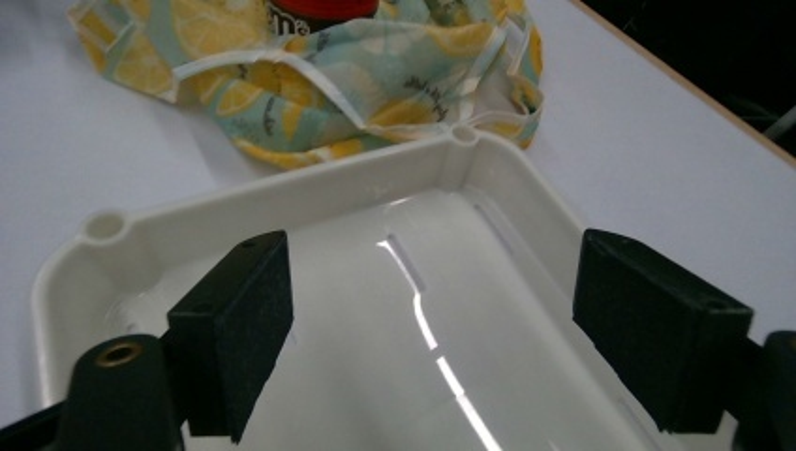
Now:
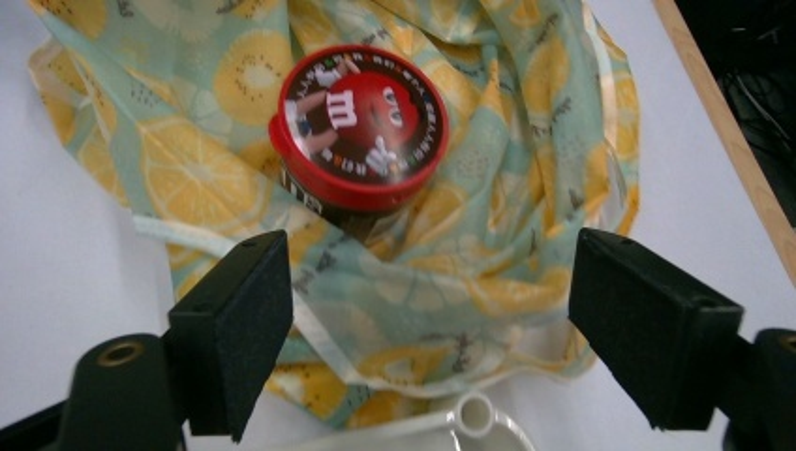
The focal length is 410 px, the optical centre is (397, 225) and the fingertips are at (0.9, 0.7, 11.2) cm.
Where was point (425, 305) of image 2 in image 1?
[398, 48]
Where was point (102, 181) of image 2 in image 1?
[137, 86]
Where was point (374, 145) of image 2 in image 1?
out of view
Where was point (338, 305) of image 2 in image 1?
[340, 65]
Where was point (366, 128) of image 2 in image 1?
out of view
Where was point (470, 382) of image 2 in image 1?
[452, 123]
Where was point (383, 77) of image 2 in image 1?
out of view
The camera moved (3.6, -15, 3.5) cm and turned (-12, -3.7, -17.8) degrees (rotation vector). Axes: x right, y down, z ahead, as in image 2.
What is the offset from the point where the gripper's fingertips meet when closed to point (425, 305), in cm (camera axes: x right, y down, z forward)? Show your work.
In image 1: (398, 48)
Lens distortion: small
With the camera's turn undone = (398, 48) rotated by (12, 3.7, 17.8) degrees = (502, -51)
Shift in y = -51 - 305 = -356 px
Pixels from centre = -51 - 225 = -276 px
Depth = (focal length * move down - pixels from centre * move ahead) / shift = (410 * (-15) - (-276) * 3.5) / (-356) = (-6150 - (-966)) / (-356) = -5184 / (-356) = 14.6 cm
Right of the camera = (x - centre x) * depth / focal length = (425 - 397) * 14.6 / 410 = 1.0 cm
Down from the camera = (y - centre y) * depth / focal length = (305 - 225) * 14.6 / 410 = 2.8 cm
From the fingertips = (right, down, depth) - fingertips = (1.0, 2.8, 14.6) - (0.9, 0.7, 11.2) = (0.1, 2.1, 3.4) cm
Would the fingertips close on that exact spot? no
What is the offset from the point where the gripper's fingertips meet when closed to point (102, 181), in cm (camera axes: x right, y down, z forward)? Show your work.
In image 1: (137, 86)
Lens distortion: small
With the camera's turn undone = (137, 86) rotated by (12, 3.7, 17.8) degrees = (216, -89)
Shift in y = -89 - 181 = -270 px
Pixels from centre = -89 - 225 = -314 px
Depth = (focal length * move down - pixels from centre * move ahead) / shift = (410 * (-15) - (-314) * 3.5) / (-270) = (-6150 - (-1099)) / (-270) = -5051 / (-270) = 18.7 cm
Right of the camera = (x - centre x) * depth / focal length = (102 - 397) * 18.7 / 410 = -13.5 cm
Down from the camera = (y - centre y) * depth / focal length = (181 - 225) * 18.7 / 410 = -2.0 cm
From the fingertips = (right, down, depth) - fingertips = (-13.5, -2.0, 18.7) - (0.9, 0.7, 11.2) = (-14.4, -2.7, 7.5) cm
Would the fingertips close on that exact spot? no
